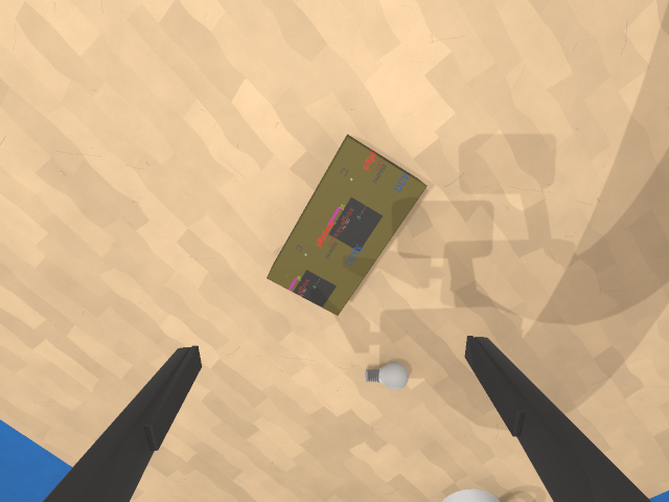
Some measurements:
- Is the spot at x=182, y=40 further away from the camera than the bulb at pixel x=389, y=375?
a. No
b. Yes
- a.
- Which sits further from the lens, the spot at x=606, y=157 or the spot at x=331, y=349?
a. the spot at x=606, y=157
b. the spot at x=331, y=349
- b.
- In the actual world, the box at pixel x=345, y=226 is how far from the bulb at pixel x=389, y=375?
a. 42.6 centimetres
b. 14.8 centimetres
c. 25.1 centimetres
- b.
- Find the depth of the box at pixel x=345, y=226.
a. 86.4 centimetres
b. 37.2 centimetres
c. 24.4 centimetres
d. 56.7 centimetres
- c.
